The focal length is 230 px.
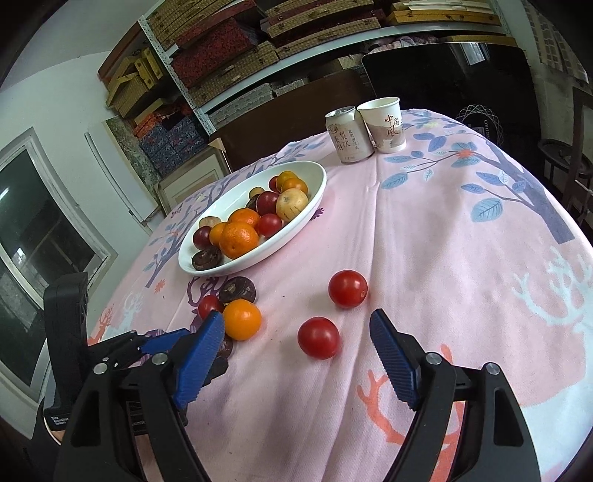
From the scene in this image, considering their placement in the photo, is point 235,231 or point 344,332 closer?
point 344,332

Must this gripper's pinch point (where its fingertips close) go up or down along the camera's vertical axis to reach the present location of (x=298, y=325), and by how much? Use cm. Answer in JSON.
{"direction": "down", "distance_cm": 2.5}

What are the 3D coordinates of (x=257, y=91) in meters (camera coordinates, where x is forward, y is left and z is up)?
(0.981, 0.216, 0.860)

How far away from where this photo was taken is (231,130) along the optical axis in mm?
1104

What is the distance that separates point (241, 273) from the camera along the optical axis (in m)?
0.276

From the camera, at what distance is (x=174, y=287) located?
12.98 inches

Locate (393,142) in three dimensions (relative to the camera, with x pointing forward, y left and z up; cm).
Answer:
(31.1, -15.2, 17.7)

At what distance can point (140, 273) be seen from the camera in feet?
1.511

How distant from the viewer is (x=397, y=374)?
0.246 ft

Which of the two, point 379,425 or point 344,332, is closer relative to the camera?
point 379,425

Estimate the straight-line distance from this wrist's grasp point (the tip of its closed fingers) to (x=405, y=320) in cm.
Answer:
7.7

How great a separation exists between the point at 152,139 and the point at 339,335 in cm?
175.7

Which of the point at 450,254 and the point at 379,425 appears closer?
the point at 379,425

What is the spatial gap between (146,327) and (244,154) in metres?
1.111

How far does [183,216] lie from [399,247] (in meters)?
0.591

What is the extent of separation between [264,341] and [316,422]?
89 mm

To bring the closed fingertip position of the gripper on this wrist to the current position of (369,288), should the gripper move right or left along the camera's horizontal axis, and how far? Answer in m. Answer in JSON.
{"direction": "right", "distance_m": 0.058}

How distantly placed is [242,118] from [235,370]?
4.035ft

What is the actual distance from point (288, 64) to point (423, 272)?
3.804 ft

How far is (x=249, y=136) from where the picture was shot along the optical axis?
3.647ft

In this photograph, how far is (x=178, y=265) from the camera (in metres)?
0.381

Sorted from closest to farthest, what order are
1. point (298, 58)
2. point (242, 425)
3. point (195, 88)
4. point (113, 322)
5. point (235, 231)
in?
point (242, 425)
point (235, 231)
point (113, 322)
point (298, 58)
point (195, 88)

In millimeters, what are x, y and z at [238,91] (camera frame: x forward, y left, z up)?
(957, 312, 851)

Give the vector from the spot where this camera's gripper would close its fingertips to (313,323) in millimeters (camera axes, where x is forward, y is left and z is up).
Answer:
(24, -10, -12)

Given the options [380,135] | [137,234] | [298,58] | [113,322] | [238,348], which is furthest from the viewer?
[137,234]

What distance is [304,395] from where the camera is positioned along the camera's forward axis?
140 mm

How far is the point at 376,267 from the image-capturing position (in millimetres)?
191
